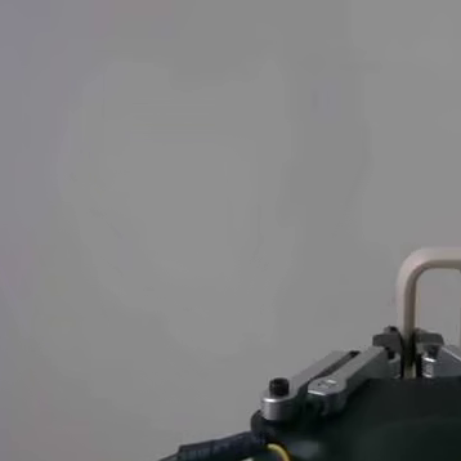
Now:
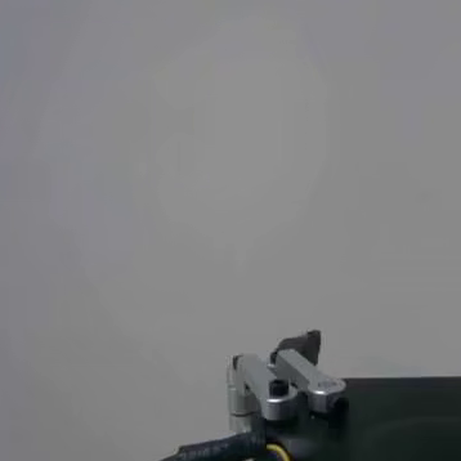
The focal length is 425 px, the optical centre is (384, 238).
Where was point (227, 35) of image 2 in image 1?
[154, 219]
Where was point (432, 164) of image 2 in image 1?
[391, 268]
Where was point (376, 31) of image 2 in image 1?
[290, 164]
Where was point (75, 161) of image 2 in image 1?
[57, 384]
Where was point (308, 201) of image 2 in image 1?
[286, 344]
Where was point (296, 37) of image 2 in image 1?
[218, 198]
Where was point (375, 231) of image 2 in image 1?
[361, 349]
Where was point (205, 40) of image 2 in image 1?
[136, 231]
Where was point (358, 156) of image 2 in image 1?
[317, 286]
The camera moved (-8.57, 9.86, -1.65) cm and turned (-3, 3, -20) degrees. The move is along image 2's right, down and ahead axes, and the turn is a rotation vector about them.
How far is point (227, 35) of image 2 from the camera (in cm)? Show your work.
In image 1: (154, 219)
Lens distortion: small
With the camera's turn undone = (154, 219) rotated by (3, -3, 20) degrees = (148, 112)
Parallax in x = 148 − 227 = -79 px
Pixels from centre = 148 − 384 = -236 px
Depth = (focal length × move right − pixels from centre × move ahead) / parallax = (425 × (-8.57) − (-236) × (-1.65)) / (-79) = (-3642.25 − 389.4) / (-79) = -4031.65 / (-79) = 51.0 cm
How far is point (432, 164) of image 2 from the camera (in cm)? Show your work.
In image 1: (391, 268)
Lens distortion: small
With the camera's turn undone = (391, 268) rotated by (3, -3, 20) degrees = (362, 243)
Parallax in y = 243 − 164 = 79 px
Pixels from centre = 243 − 238 = 5 px
Depth = (focal length × move down − pixels from centre × move ahead) / parallax = (425 × 9.86 − 5 × (-1.65)) / 79 = (4190.5 − (-8.25)) / 79 = 4198.75 / 79 = 53.1 cm
